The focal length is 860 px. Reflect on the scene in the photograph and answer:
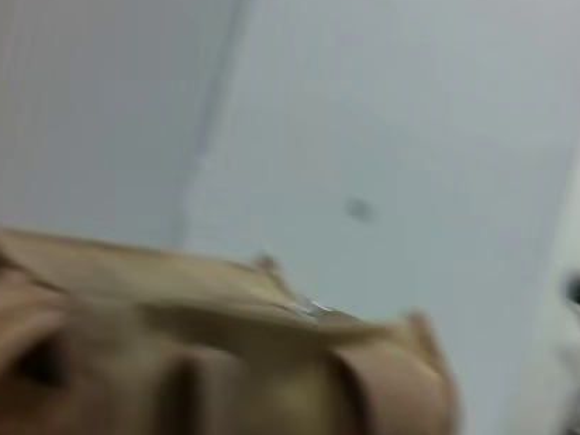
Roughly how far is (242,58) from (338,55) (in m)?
0.11

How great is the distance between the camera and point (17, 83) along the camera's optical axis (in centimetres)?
66.3

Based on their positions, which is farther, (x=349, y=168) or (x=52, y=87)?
(x=349, y=168)

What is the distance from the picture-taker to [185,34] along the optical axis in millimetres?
891

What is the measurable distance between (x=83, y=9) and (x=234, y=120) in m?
0.27

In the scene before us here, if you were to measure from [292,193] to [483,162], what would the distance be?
206 millimetres

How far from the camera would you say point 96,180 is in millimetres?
812

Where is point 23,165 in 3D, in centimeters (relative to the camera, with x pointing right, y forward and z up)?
(-22.0, 69.9, 4.3)

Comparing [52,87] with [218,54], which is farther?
[218,54]

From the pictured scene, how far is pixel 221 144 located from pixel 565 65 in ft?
1.21

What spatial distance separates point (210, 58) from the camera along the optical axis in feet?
3.14

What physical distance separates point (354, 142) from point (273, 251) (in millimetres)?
149

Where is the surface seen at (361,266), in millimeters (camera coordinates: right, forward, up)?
(78, 952, -55)

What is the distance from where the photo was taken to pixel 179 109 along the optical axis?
92.7 centimetres

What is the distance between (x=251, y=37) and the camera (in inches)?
37.62

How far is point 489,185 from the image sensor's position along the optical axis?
0.93 m

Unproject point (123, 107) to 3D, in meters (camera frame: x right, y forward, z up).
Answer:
(-0.160, 0.820, 0.106)

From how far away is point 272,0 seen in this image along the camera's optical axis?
0.94 meters

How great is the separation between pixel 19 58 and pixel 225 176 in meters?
0.34

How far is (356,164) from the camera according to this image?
3.098 ft
